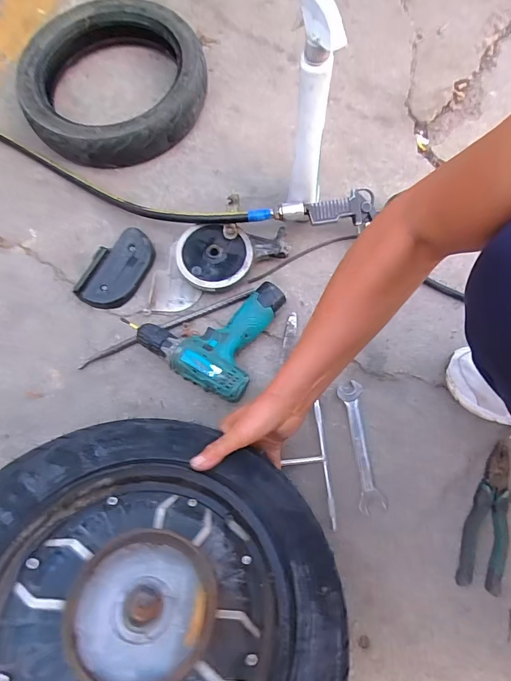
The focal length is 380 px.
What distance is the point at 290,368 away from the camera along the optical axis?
41.8cm

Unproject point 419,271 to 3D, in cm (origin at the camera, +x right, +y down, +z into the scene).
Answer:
(15.8, -6.5, 36.9)

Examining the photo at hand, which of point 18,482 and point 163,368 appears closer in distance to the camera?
point 18,482

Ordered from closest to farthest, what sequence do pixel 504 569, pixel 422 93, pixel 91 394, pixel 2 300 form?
pixel 504 569 < pixel 91 394 < pixel 2 300 < pixel 422 93

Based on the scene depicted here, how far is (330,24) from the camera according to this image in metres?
0.423

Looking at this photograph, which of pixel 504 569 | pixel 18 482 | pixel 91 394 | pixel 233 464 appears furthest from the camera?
pixel 91 394

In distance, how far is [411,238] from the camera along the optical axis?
0.344 meters

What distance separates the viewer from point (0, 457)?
0.569 meters

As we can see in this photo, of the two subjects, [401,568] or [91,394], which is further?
[91,394]

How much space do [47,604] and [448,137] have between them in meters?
0.908

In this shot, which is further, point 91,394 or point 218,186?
point 218,186

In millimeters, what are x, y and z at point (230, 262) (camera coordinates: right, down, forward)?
(-39, -124, 630)

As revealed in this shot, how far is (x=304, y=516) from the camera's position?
400mm

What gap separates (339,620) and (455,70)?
982 mm

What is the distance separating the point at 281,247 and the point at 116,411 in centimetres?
37.1

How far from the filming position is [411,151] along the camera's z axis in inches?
28.45

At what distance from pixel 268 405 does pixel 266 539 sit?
141 mm

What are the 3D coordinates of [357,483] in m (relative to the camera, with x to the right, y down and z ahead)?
(0.144, 0.204, 0.522)

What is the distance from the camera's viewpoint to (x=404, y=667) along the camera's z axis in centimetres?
44.7

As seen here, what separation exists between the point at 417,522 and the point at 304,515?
205 mm

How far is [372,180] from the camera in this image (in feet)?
2.291

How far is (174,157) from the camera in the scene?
721 millimetres

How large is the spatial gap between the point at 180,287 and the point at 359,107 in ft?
1.602
